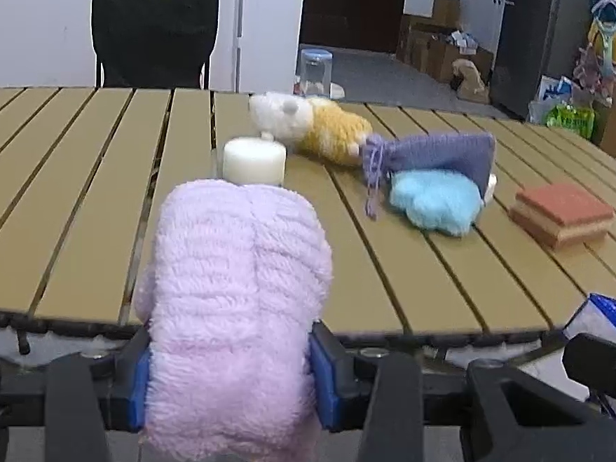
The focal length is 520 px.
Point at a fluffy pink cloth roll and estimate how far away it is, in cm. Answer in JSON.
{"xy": [236, 296], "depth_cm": 12.5}
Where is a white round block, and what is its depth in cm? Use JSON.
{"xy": [255, 161], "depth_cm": 48.8}
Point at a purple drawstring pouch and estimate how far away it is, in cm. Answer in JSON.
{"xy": [436, 153], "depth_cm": 46.2}
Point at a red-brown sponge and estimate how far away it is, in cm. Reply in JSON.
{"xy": [563, 214], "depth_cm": 42.3}
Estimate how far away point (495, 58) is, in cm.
308.0
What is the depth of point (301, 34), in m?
4.146
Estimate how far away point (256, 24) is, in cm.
189.2
